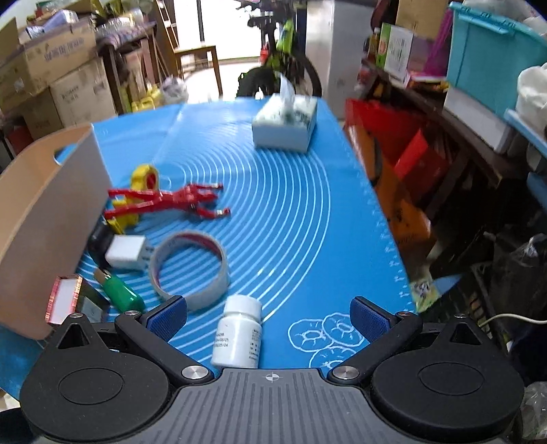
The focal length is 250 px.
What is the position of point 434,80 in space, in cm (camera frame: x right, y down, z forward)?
(54.5, -53.6, 59.9)

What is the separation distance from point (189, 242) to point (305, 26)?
1.97m

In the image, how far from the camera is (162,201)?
0.29 meters

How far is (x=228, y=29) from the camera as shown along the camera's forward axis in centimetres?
214.8

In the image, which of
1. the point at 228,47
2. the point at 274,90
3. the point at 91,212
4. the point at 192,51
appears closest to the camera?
the point at 91,212

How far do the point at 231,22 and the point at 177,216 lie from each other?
9.963 feet

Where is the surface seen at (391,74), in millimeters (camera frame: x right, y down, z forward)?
(472, -655, 770)

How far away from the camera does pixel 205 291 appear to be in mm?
226

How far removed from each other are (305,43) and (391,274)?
1.99 metres

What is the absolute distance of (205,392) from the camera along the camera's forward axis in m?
0.05

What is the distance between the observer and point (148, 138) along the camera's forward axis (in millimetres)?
453

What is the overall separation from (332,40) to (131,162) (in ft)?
4.05

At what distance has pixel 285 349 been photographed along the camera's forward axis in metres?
0.21

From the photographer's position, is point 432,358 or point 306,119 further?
point 306,119

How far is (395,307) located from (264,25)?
3.099 feet

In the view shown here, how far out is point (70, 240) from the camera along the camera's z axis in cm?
23.6

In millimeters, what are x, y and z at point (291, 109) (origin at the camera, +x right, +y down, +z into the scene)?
(29, -202, 358)

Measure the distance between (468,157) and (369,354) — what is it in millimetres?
689

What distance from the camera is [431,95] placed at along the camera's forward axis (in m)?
0.64

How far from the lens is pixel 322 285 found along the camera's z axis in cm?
24.9

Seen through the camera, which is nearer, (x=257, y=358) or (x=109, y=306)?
(x=257, y=358)

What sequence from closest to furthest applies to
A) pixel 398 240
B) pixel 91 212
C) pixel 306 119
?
1. pixel 91 212
2. pixel 306 119
3. pixel 398 240

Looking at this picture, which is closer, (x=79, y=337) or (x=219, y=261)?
(x=79, y=337)
